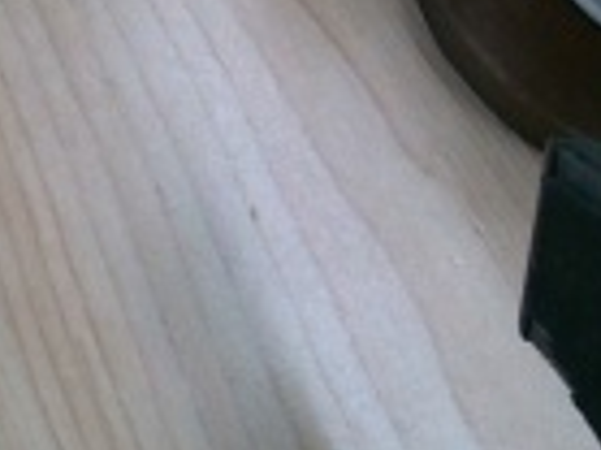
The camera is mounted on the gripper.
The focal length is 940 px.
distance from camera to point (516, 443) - 170 mm.
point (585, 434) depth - 172 mm.
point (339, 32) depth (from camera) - 193 mm.
